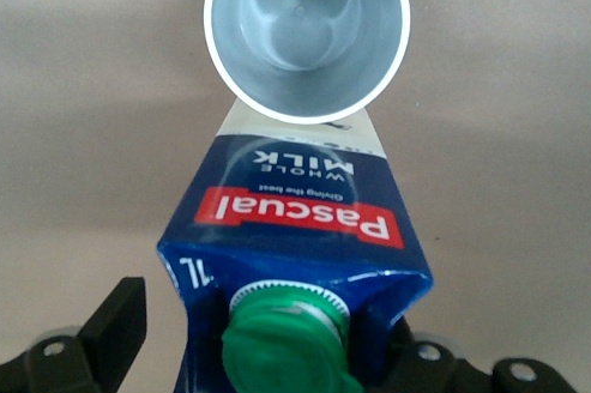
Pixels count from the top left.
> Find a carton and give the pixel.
(263, 316)
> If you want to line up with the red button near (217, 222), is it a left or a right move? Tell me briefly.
I can't spot any red button.
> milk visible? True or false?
True.
